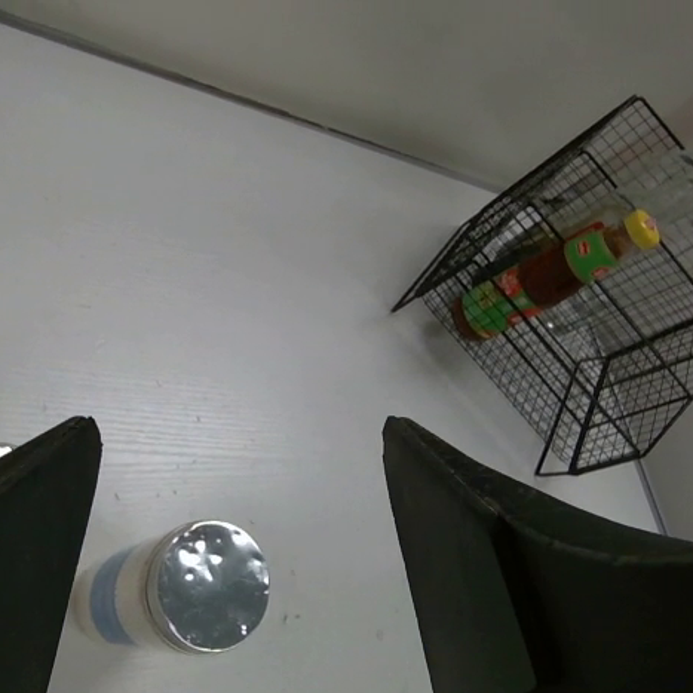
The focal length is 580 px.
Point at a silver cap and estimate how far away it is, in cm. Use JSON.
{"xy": [207, 592], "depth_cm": 25.5}
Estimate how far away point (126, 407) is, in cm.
43.1
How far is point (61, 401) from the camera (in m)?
0.409
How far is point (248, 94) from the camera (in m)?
0.655
